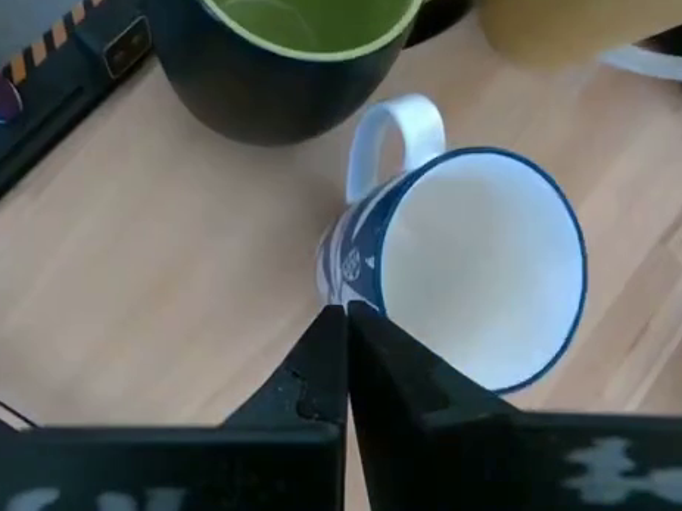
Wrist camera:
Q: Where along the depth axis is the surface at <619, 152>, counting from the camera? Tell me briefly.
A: Around 51.5 centimeters.
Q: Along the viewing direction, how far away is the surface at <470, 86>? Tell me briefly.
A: 29.5 centimeters from the camera.
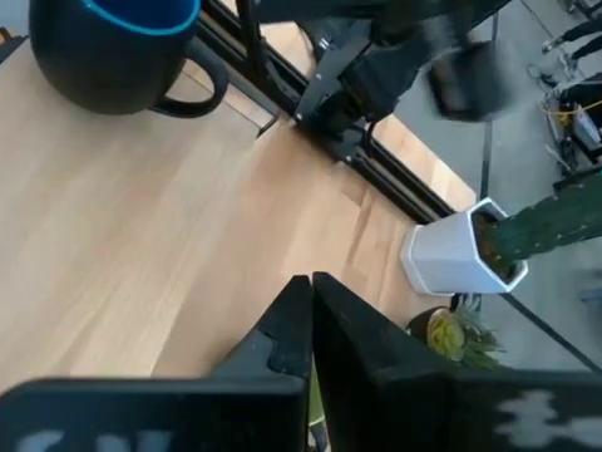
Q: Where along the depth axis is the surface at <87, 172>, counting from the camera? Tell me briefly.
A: Around 29.1 centimeters.
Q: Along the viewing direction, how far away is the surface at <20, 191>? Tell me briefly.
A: 25.9 centimeters from the camera.
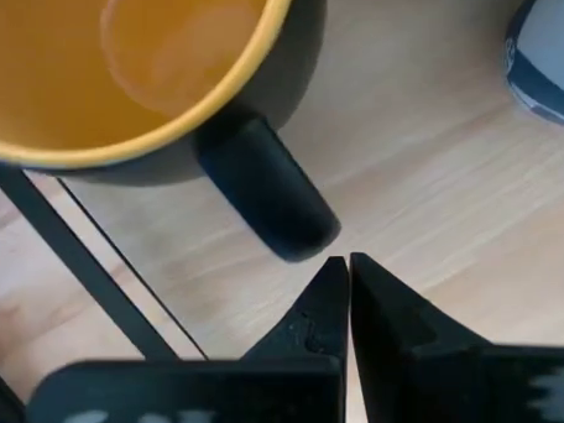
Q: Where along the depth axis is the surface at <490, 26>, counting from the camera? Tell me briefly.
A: Around 17.1 centimeters.
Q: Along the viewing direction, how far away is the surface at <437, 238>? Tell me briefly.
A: 18.6 centimeters from the camera.
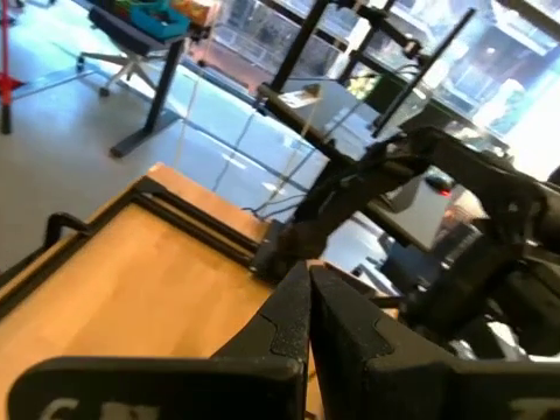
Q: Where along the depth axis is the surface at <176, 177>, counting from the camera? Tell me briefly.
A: Around 96.5 centimeters.
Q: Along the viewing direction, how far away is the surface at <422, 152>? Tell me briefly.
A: 55.5 centimeters from the camera.
